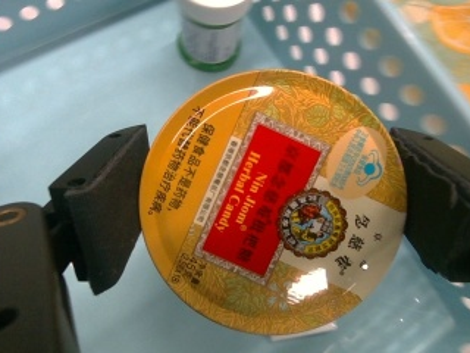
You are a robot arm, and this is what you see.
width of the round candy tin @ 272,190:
6.4 centimetres.
